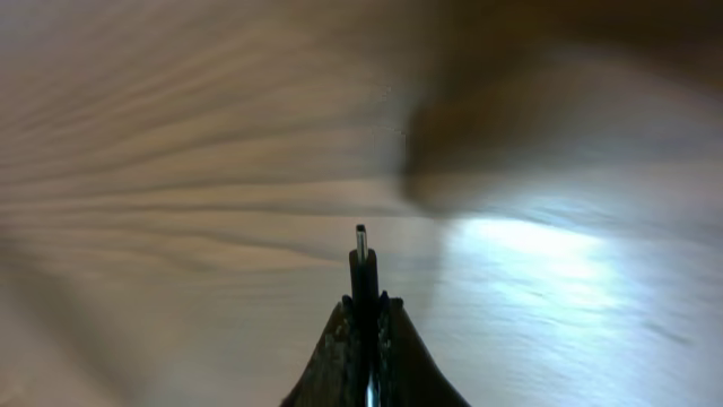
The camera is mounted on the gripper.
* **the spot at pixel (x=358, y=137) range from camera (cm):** 10.8
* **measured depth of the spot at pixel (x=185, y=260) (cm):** 18.1
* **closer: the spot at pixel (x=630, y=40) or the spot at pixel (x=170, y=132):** spot at pixel (x=630, y=40)
